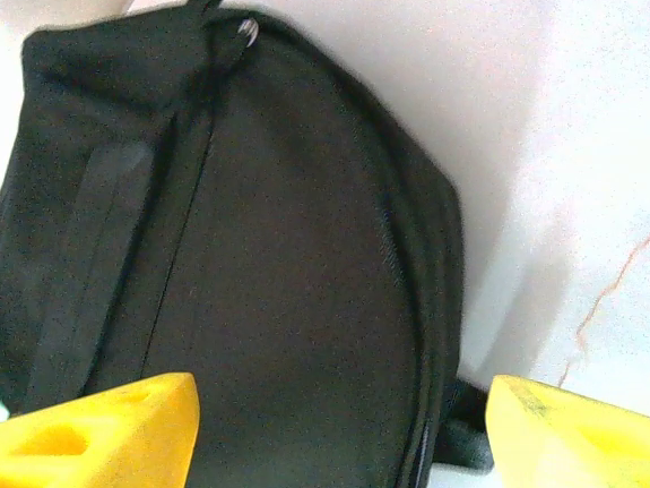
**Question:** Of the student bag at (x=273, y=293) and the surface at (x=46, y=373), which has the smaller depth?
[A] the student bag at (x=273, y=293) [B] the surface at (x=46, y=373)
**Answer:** [A] the student bag at (x=273, y=293)

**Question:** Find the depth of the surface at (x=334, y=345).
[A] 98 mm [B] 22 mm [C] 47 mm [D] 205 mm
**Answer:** [D] 205 mm

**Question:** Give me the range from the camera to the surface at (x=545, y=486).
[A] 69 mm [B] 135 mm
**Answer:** [A] 69 mm

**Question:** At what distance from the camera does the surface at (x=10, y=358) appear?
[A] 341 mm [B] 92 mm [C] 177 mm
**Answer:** [A] 341 mm

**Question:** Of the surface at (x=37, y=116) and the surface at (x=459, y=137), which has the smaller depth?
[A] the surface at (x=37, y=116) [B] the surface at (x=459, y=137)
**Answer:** [B] the surface at (x=459, y=137)

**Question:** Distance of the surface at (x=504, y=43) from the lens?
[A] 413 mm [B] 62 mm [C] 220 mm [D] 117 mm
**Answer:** [C] 220 mm

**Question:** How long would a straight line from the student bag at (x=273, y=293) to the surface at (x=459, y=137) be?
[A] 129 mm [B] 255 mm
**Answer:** [A] 129 mm

